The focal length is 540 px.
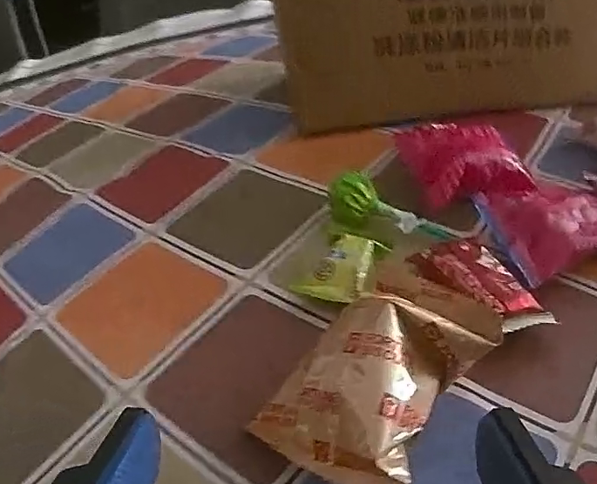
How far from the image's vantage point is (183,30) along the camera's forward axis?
0.65 m

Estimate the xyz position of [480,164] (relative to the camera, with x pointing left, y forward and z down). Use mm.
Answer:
(-87, 246, -38)

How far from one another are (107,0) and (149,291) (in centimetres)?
64.6

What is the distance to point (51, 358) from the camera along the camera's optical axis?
0.722ft

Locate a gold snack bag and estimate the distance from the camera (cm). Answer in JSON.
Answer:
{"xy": [376, 389], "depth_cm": 14.5}

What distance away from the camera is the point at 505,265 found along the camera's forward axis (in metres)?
0.22

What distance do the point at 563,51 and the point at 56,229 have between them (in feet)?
1.12

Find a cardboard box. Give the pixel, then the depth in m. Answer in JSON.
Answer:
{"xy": [444, 5], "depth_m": 0.287}

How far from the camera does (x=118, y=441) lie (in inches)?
3.76

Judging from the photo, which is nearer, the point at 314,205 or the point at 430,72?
the point at 314,205

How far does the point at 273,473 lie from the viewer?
0.539 ft

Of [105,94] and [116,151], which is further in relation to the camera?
[105,94]

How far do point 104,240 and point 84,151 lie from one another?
13.8cm

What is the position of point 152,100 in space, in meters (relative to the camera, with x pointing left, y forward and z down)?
(0.128, 0.448, -0.125)

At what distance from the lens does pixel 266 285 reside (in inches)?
9.32

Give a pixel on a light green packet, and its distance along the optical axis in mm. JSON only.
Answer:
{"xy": [336, 267], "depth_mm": 219}

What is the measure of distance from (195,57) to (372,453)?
1.623 ft

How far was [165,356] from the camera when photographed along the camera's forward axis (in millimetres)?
212

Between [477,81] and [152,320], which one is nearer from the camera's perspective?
[152,320]

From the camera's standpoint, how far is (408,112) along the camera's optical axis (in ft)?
1.09
